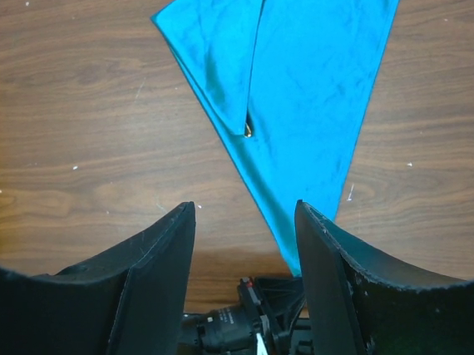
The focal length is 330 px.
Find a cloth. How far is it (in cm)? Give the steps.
Location: (278, 43)
Opposite edges: (180, 68), (361, 121)
Span in the image = sqrt((361 - 180)^2 + (121 - 68)^2) = 189 px
True span ≈ 26.1 cm
Distance from the camera = focal length * true span / span in the image = 330 * 26.1 / 189 = 45.6 cm
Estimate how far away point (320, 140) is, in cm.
44.1
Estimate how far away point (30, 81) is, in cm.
52.3
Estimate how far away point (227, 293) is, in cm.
47.9
